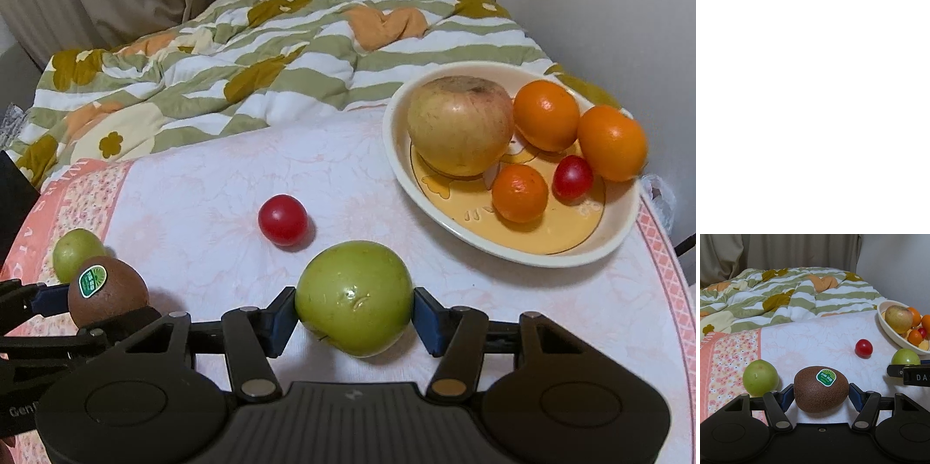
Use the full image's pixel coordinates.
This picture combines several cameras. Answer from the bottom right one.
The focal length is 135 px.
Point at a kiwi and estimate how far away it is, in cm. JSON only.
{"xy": [821, 388], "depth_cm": 12.3}
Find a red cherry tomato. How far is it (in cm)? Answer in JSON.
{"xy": [864, 348], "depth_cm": 22.5}
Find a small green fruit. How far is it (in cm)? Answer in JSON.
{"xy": [760, 378], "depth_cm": 15.1}
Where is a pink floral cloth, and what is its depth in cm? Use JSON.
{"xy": [804, 338], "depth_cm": 24.9}
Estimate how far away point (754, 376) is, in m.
0.148
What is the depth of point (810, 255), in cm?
104.2
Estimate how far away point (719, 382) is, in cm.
17.4
